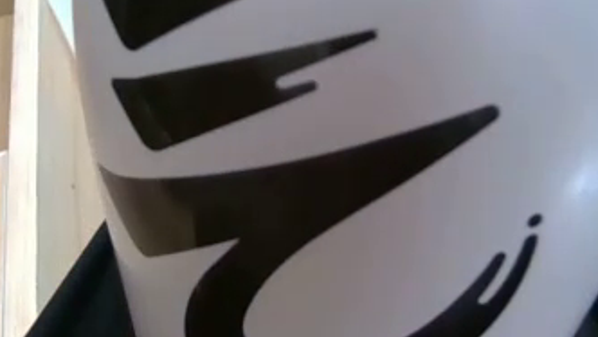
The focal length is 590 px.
Measured from the camera, the point at (343, 330) is 2.5 inches away.
The picture puts the point at (562, 291) at a depth of 2.6 inches.
The actual distance between the point at (236, 206) and the point at (343, 330) is close to 0.7 inches.
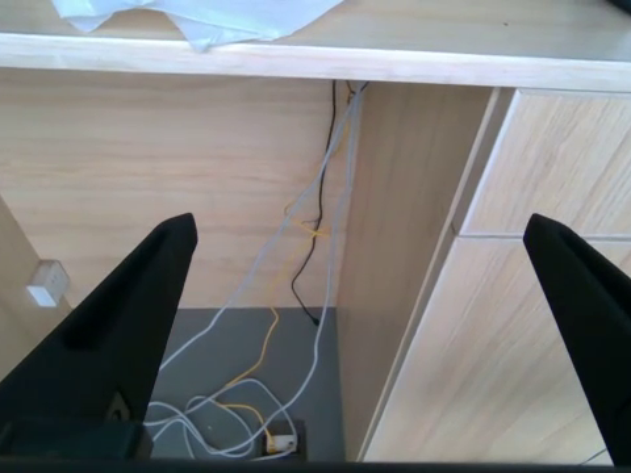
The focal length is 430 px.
Measured from the camera, the point at (201, 272) is 44.4 inches away.
The picture puts the point at (116, 116) at a depth of 32.2 inches.
The actual distance between the point at (308, 296) and the point at (201, 272) is close to 11.1 inches.
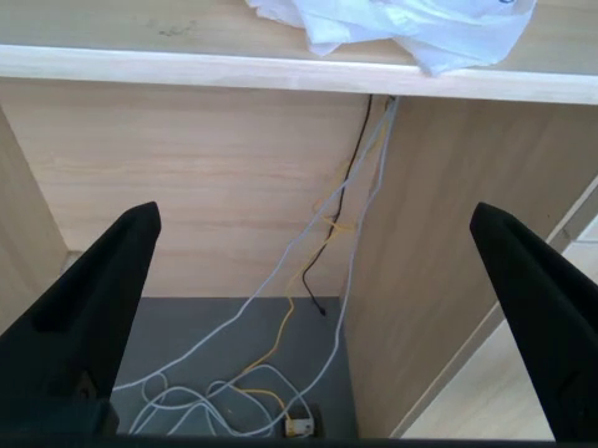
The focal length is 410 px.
Measured from the camera, the point at (47, 263) is 36.6 inches away.
The picture puts the point at (150, 105) at a depth of 30.5 inches.
The actual distance between the point at (288, 234) and the point at (47, 263) is close to 21.8 inches.
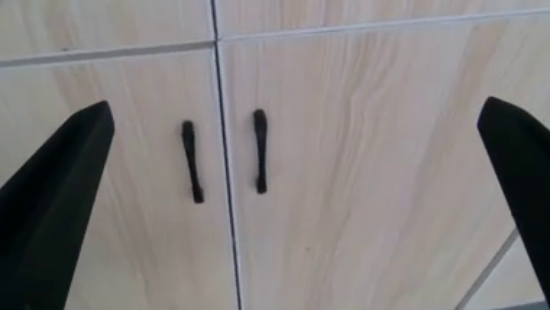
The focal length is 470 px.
Measured from the camera, the point at (469, 107) is 22.8 inches away.
The picture puts the point at (240, 245) at a depth of 29.6 inches.
The actual distance between the point at (158, 260) and the point at (240, 245) is close to 5.2 inches.
